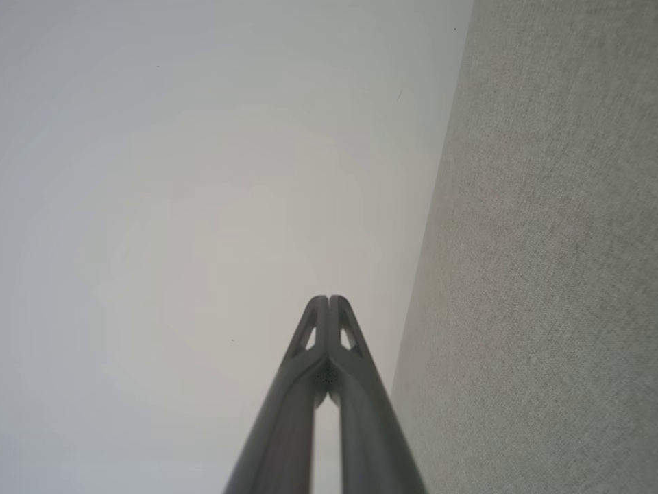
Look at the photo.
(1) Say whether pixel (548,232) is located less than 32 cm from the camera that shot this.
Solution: yes
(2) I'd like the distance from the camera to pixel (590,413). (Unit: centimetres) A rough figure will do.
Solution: I'd say 15 cm.
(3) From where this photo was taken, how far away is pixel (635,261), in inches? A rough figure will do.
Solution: Around 5 in.
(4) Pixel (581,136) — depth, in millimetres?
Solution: Depth: 157 mm.
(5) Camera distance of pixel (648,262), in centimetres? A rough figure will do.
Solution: Somewhere near 13 cm.
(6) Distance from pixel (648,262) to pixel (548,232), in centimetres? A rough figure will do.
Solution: Straight line: 5 cm.
